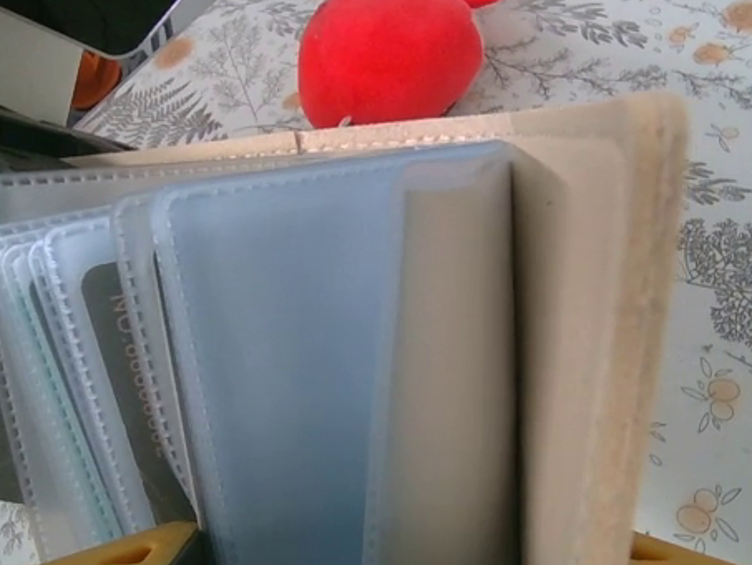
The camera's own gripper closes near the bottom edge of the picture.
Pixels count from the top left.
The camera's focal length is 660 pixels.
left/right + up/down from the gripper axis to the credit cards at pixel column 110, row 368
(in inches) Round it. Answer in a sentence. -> Go 1 inch to the left and 1 inch up.
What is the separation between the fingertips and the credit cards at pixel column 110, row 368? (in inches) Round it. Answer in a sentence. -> Distance is 2 inches.
